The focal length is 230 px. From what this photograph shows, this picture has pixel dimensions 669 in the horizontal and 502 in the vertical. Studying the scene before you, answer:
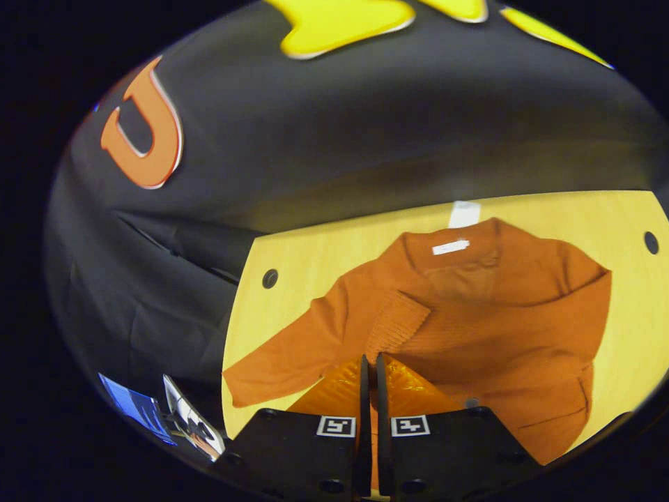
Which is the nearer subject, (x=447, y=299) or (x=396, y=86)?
(x=396, y=86)

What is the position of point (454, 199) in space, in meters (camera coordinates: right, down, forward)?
(0.218, -0.112, 0.362)

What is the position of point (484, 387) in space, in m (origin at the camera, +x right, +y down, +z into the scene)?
(0.175, 0.194, 0.182)

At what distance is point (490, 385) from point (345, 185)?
0.39 metres

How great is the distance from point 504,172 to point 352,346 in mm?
392

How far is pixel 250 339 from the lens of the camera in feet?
1.56

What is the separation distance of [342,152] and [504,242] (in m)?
0.28

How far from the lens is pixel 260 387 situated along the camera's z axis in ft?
1.25

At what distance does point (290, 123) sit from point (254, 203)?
0.758 ft

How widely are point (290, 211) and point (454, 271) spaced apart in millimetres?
341

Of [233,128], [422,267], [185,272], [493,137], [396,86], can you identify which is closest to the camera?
[396,86]

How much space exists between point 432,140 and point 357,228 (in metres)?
0.27

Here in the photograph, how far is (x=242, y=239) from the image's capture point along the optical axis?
0.66 meters

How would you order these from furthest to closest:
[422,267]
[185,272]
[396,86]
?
[185,272] > [422,267] > [396,86]

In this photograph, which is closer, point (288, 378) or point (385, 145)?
point (385, 145)

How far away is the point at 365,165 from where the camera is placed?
0.29 m

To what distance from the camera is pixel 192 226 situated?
58.1 centimetres

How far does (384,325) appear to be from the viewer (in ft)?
0.99

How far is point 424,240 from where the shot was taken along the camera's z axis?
1.181 feet

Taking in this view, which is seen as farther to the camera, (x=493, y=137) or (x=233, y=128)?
(x=233, y=128)

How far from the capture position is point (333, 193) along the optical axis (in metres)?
0.38

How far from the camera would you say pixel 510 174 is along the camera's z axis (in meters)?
0.25

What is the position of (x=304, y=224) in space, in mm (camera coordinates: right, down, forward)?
(-72, -71, 535)
